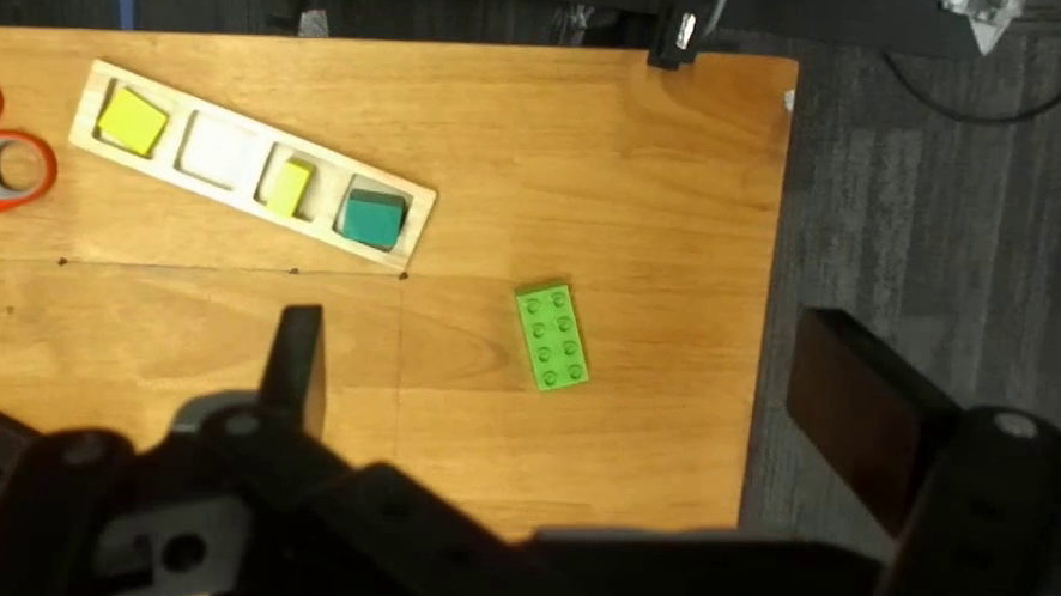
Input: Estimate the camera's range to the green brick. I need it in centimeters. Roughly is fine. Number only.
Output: 54
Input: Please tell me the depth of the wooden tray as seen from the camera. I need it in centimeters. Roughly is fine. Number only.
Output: 53
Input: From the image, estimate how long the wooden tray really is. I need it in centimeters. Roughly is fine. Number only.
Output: 22
